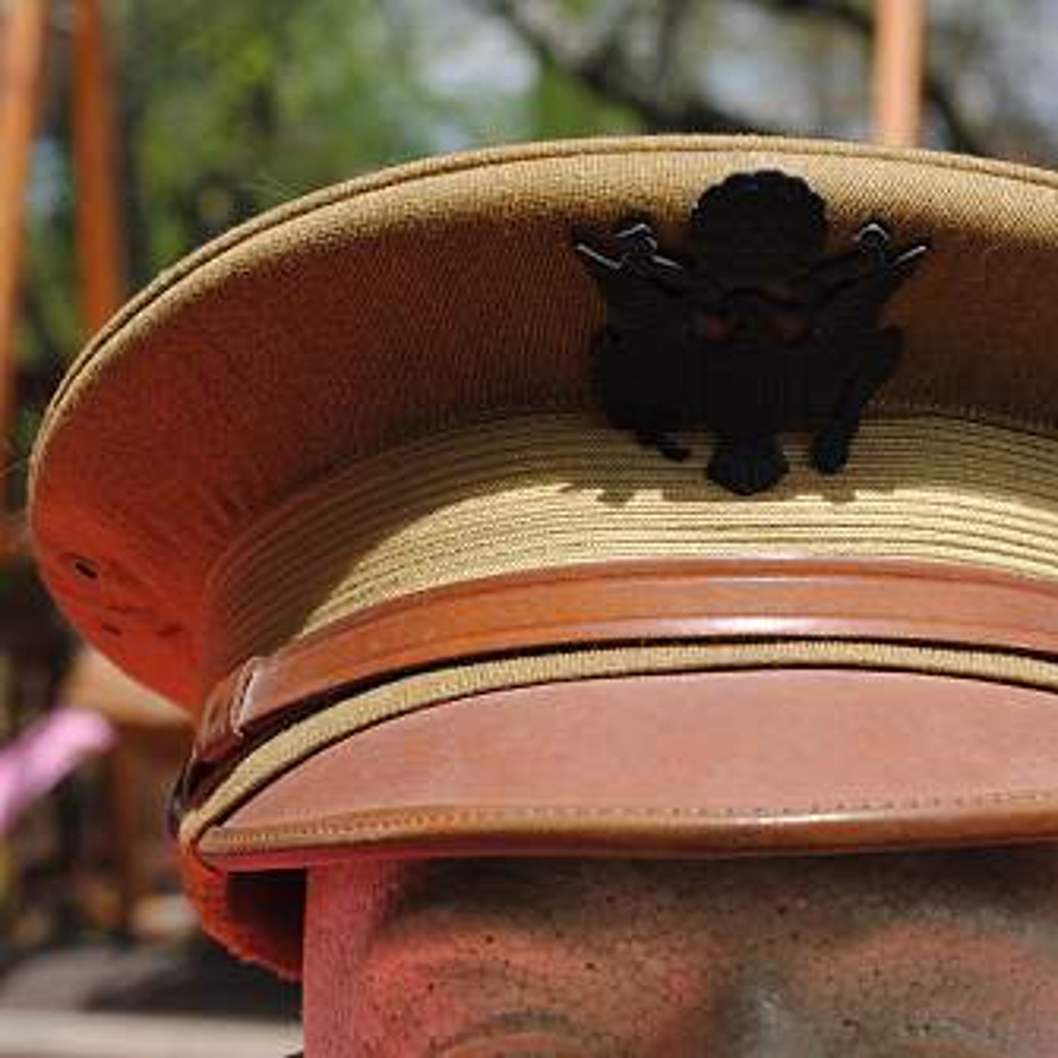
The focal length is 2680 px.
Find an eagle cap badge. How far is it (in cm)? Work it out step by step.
Location: (746, 326)
Endpoints: (592, 361), (917, 266)
Size in pixels = sqrt((917 - 592)^2 + (361 - 266)^2) = 339 px
True size: about 6.2 cm
Depth = focal length * true size / size in pixels = 2680 * 6.2 / 339 = 49.0 cm
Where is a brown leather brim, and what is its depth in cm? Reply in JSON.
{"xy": [740, 775], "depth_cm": 45.3}
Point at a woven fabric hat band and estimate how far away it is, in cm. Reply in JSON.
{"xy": [686, 519], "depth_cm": 49.5}
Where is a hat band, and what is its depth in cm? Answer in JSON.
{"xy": [734, 617], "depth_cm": 47.9}
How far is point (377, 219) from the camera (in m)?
0.48
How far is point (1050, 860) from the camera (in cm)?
50.4
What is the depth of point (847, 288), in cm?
48.8
